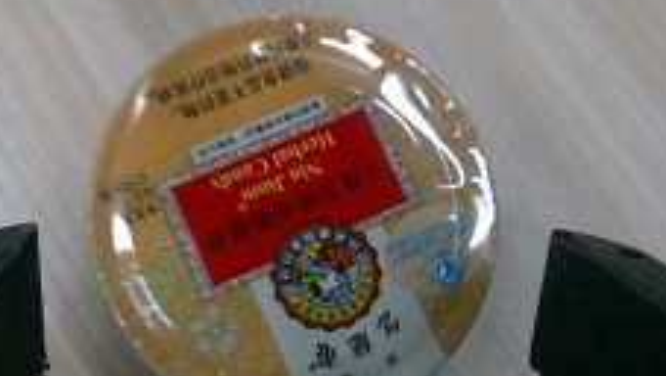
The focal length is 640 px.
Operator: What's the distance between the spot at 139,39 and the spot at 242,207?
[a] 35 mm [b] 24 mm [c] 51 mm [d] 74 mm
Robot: [c] 51 mm
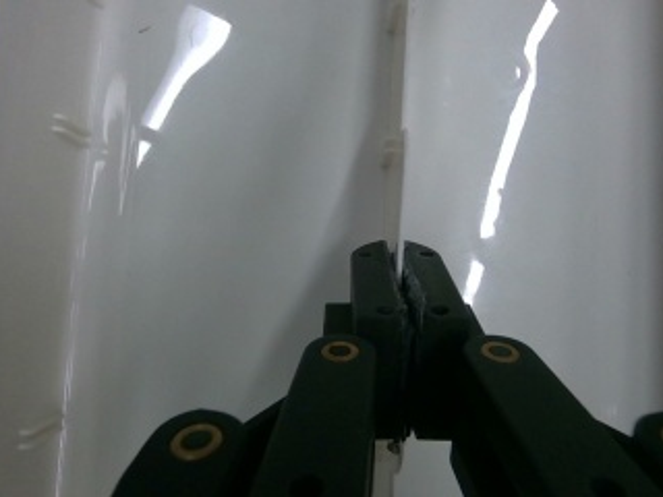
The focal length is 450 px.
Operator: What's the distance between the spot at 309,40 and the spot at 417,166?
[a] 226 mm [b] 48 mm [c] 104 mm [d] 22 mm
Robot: [b] 48 mm
